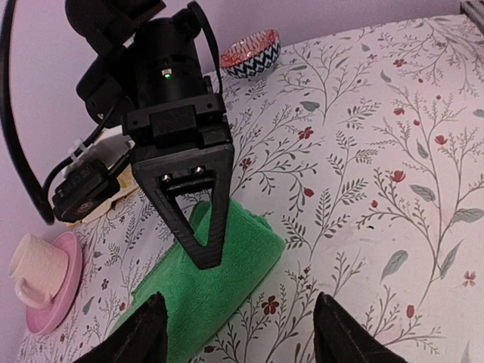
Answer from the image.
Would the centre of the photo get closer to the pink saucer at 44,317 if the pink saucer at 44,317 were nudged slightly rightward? yes
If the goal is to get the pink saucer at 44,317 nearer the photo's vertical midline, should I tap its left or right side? left
